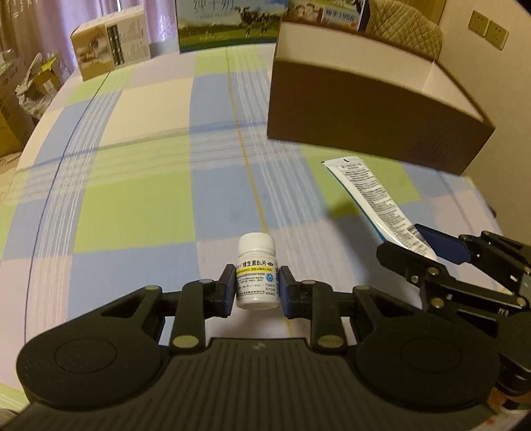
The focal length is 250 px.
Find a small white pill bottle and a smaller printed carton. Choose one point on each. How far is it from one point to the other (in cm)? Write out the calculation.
Small white pill bottle: at (256, 271), depth ≈ 14.2 cm
Smaller printed carton: at (111, 55), depth ≈ 41.0 cm
Difference in the image plane ≈ 52.4 cm
Depth difference = 41.0 - 14.2 = 26.8 cm
Distance = sqrt(difference in the image plane^2 + depth difference^2) = sqrt(52.4^2 + 26.8^2) = 58.9 cm
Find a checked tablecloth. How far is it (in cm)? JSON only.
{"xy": [139, 198], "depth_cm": 26.5}
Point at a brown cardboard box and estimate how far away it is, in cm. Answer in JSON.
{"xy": [365, 109], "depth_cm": 26.3}
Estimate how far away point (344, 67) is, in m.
0.43
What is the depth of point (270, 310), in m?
0.21
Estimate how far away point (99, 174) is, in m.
0.28
